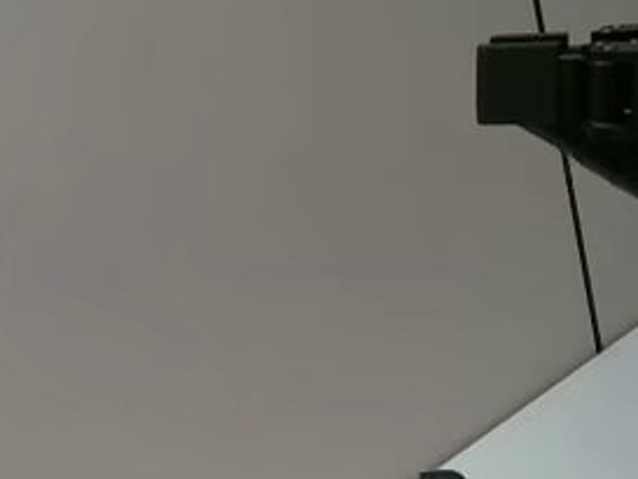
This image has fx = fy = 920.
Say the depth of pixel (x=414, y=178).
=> Close to 16.8 in.
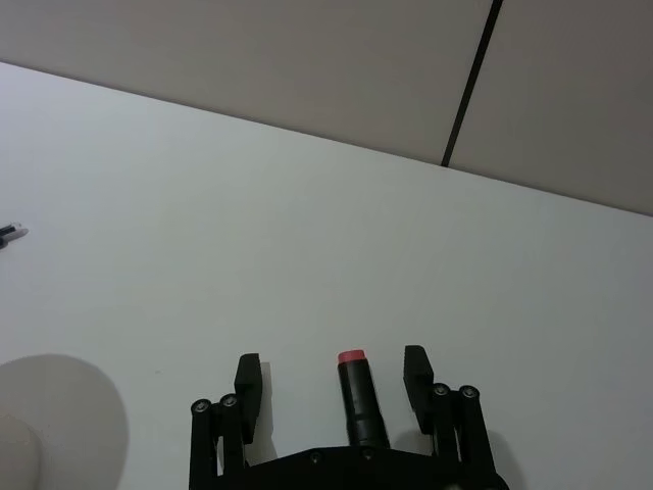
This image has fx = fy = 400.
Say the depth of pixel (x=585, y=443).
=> Close to 7.6 in.
